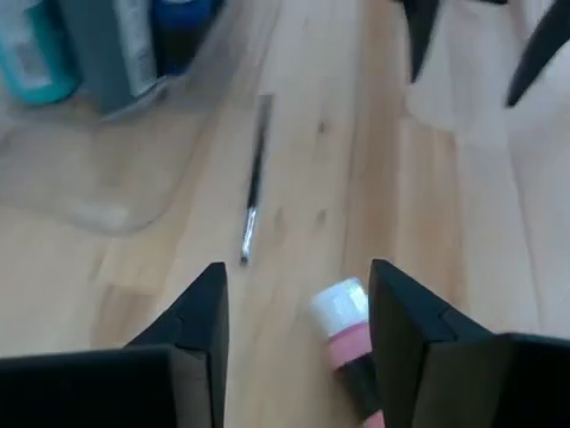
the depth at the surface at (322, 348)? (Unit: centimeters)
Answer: approximately 20.8 centimeters
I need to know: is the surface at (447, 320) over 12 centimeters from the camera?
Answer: no
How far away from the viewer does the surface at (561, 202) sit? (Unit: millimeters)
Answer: approximately 290 millimeters
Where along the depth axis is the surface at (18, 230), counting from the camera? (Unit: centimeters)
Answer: approximately 20.9 centimeters
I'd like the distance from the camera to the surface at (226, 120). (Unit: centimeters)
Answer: approximately 27.4 centimeters
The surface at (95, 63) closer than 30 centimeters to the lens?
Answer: yes
